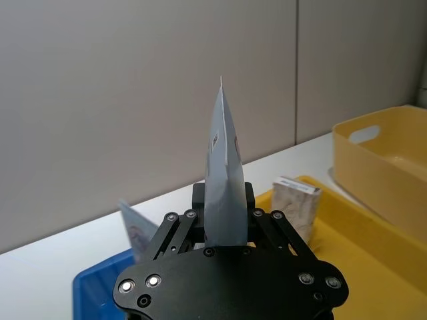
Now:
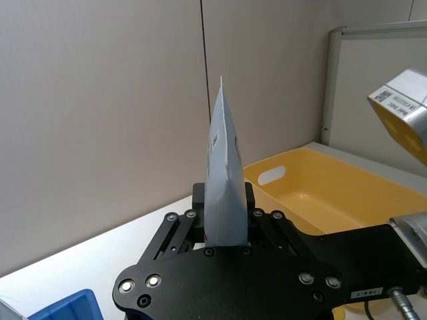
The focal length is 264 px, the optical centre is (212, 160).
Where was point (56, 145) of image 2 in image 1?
[159, 98]
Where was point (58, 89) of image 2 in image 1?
[162, 44]
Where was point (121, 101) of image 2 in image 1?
[215, 56]
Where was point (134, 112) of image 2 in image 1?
[226, 67]
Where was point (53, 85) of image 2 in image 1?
[158, 40]
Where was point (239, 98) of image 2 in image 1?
[329, 52]
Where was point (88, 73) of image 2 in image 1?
[188, 28]
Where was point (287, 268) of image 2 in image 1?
on the gripper
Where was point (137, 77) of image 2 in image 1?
[231, 31]
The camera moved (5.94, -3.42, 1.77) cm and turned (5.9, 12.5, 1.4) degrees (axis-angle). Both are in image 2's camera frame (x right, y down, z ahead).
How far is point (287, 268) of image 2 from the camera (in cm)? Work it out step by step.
In image 1: it moves with the camera, so can't triangulate
Estimated depth ~ 12.1 cm
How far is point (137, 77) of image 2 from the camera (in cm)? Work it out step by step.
In image 1: (231, 31)
Lens distortion: small
With the camera's turn undone = (231, 31) rotated by (-5.9, -12.5, -1.4) degrees = (171, 63)
Shift in x = 171 - 137 = 34 px
Pixels from centre = 171 - 212 = -41 px
Depth = (focal length * move right - pixels from centre * move ahead) / shift = (264 * 5.94 - (-41) * 1.77) / 34 = (1568.16 - (-72.57)) / 34 = 1640.73 / 34 = 48.3 cm
